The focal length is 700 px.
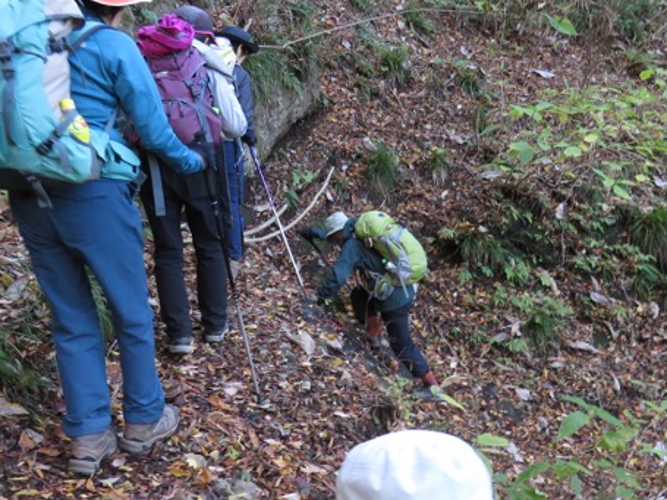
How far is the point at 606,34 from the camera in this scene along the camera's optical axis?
35.3 ft

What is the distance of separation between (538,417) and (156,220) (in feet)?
14.1

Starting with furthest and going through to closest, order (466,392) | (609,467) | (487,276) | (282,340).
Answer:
1. (487,276)
2. (466,392)
3. (282,340)
4. (609,467)

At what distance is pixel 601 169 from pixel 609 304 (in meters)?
1.69

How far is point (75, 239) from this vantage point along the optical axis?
11.0 feet

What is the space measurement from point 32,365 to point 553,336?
5.55 metres

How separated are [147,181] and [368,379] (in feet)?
8.21

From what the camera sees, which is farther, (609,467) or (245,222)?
(245,222)

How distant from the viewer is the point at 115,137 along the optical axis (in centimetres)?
347

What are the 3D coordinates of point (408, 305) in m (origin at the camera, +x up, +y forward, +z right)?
(-0.55, 6.72, 0.73)

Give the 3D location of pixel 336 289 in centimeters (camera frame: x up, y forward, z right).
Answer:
(-37, 647, 3)

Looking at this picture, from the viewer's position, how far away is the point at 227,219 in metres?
4.91

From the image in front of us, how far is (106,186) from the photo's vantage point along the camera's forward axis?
334 centimetres

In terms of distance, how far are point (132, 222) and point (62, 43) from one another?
33.9 inches

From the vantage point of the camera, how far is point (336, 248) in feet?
25.1

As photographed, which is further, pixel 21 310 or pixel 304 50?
pixel 304 50

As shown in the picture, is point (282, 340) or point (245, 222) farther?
point (245, 222)

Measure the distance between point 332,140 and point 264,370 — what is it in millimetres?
4037

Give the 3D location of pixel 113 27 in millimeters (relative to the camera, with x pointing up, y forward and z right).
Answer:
(1142, 3724, -1125)

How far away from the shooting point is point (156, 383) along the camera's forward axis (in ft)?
12.8

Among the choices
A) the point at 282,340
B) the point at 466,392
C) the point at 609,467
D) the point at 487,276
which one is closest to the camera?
the point at 609,467

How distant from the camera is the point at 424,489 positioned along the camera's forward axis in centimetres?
131

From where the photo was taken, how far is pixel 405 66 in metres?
9.60
